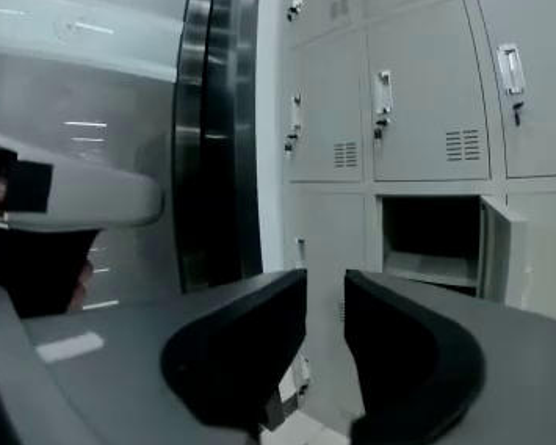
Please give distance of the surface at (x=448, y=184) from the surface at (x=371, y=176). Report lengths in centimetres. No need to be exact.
18cm.

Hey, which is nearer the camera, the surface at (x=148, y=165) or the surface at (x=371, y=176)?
The surface at (x=371, y=176).

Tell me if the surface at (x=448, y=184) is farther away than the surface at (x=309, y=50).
No.

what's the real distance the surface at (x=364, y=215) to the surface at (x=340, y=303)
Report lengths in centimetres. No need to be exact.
27cm.

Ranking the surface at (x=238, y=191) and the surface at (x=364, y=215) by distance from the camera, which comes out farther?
The surface at (x=238, y=191).

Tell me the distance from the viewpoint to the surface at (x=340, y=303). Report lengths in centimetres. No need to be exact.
67cm.

